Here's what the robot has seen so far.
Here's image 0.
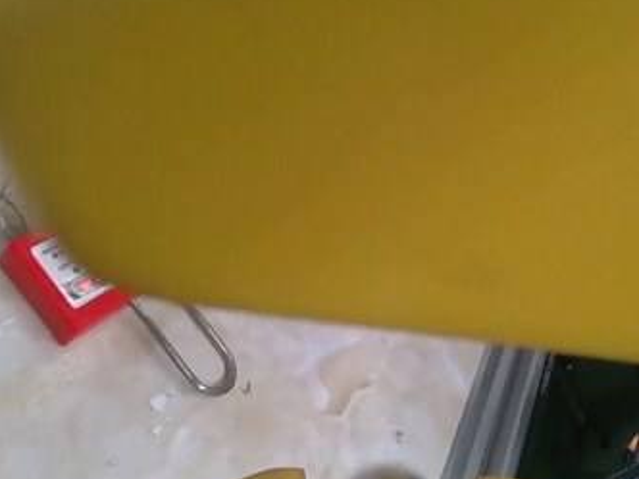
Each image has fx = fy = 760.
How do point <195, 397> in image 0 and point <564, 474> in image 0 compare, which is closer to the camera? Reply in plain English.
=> I'd say point <195, 397> in image 0.
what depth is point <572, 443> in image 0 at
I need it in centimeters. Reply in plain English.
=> Point <572, 443> in image 0 sits about 44.2 centimeters away.
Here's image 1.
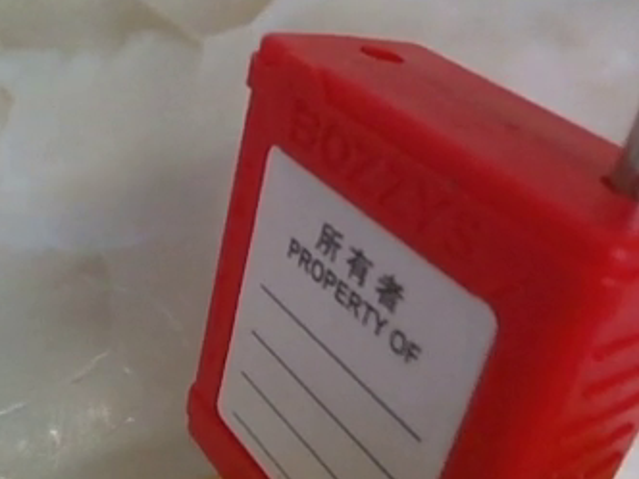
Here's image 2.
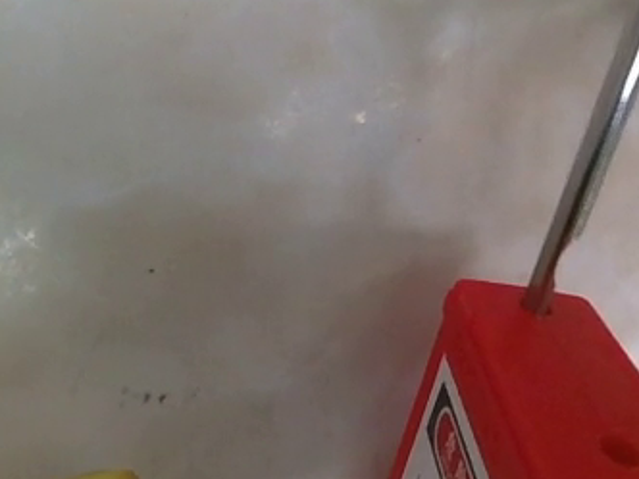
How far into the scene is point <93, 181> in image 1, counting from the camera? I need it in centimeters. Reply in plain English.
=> 10.7 centimeters or so.
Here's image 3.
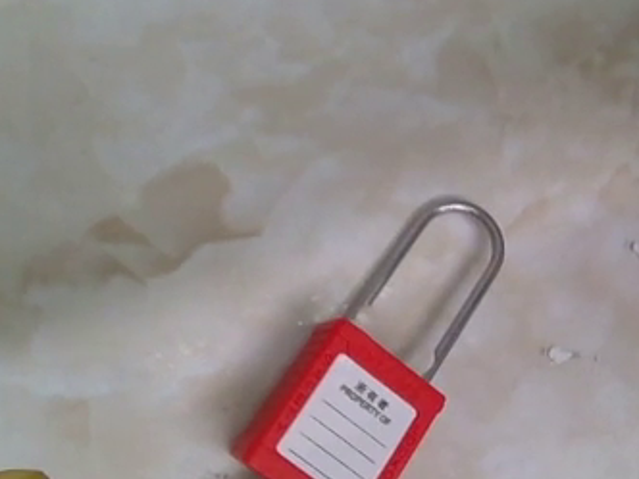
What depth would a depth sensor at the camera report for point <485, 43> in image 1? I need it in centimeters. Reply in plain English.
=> The depth is 11.7 centimeters.
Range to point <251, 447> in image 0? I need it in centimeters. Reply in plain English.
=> Approximately 34.5 centimeters.
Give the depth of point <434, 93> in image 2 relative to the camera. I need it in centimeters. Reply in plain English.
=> About 11.3 centimeters.
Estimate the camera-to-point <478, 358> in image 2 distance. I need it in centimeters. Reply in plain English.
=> 8.8 centimeters from the camera.
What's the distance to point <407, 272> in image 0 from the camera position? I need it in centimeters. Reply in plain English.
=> 3.7 centimeters, roughly.
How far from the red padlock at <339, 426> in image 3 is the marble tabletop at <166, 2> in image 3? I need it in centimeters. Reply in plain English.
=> Looks like 13.0 centimeters.
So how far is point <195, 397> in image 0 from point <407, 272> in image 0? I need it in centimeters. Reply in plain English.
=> Close to 31.8 centimeters.
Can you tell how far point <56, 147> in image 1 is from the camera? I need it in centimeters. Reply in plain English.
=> 10.7 centimeters.
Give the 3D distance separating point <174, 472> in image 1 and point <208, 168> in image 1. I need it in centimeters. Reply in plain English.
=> I get 4.2 centimeters.
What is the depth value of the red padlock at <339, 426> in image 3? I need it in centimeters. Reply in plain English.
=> 19.7 centimeters.
